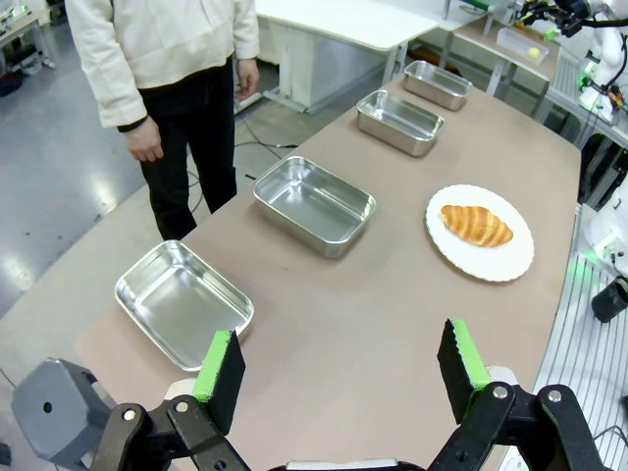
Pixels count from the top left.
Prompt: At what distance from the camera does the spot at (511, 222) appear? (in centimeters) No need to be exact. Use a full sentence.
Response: The estimated depth of the spot at (511, 222) from the camera is 63 centimeters.

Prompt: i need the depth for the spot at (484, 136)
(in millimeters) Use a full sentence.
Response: Relative to the camera, the spot at (484, 136) sits at a depth of 819 millimeters.

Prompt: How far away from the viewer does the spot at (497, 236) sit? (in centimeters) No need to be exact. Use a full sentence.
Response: Seen from the camera, the spot at (497, 236) lies at a depth of 58 centimeters.

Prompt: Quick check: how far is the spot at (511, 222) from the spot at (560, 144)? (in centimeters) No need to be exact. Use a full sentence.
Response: In the real scene, the spot at (511, 222) and the spot at (560, 144) are separated by 48 centimeters, point to point.

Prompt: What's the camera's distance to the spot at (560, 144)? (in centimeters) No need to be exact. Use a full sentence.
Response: The camera is separated from the spot at (560, 144) by 86 centimeters.

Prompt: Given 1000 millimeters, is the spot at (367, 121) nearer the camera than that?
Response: Yes

